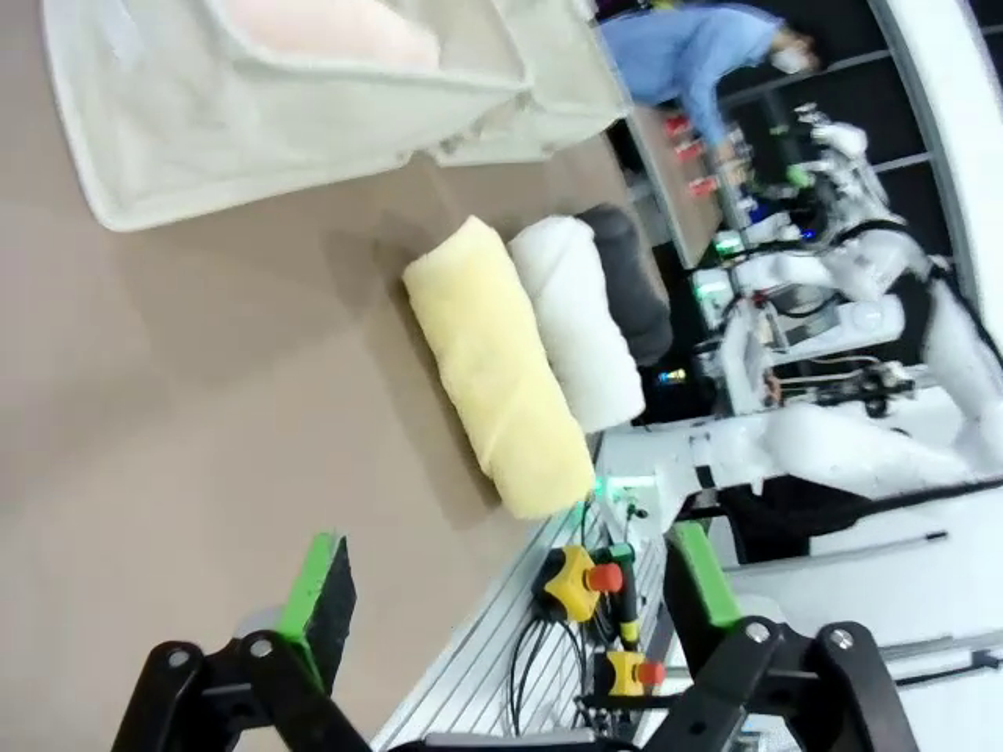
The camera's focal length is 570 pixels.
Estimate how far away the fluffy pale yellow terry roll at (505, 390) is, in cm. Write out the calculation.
True span: about 20.9 cm
Opposite edges: (445, 242), (554, 510)
Span in the image = sqrt((554 - 445)^2 + (510 - 242)^2) = 289 px
Depth = focal length * true span / span in the image = 570 * 20.9 / 289 = 41.2 cm
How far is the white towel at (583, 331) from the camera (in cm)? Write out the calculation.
True span: about 20.6 cm
Opposite edges: (544, 221), (616, 423)
Span in the image = sqrt((616 - 544)^2 + (423 - 221)^2) = 214 px
Depth = focal length * true span / span in the image = 570 * 20.6 / 214 = 54.9 cm
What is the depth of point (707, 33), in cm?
145.2
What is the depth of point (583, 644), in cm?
75.5
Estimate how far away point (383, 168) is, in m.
0.42
